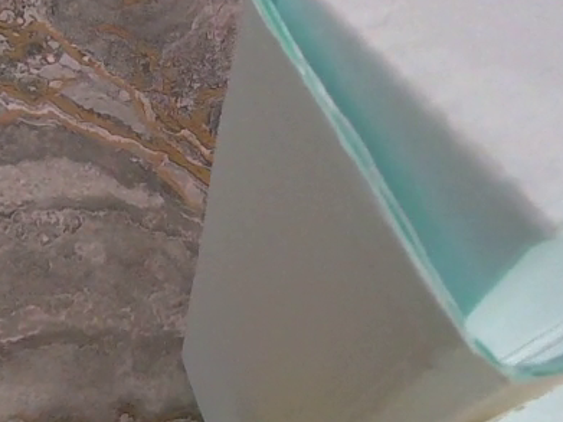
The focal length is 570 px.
Where along the depth axis is pixel (182, 356), counting from the camera? Roughly is fine.
135mm
How much distance separates the camera from pixel (46, 287)? Roughly is fine.
132mm
For this image, determine the depth of pixel (56, 186). Roughly is fine.
140mm
Calculate the distance from pixel (20, 54) to pixel (56, 186). Roughly is fine.
36mm
Please report the distance between the lens and pixel (107, 170). Roughly is fine.
146mm
Which is the more distant of pixel (180, 81) and pixel (133, 288)?
pixel (180, 81)
Can you tell how far pixel (20, 54) is from the camera? Roughly is fine.
148mm
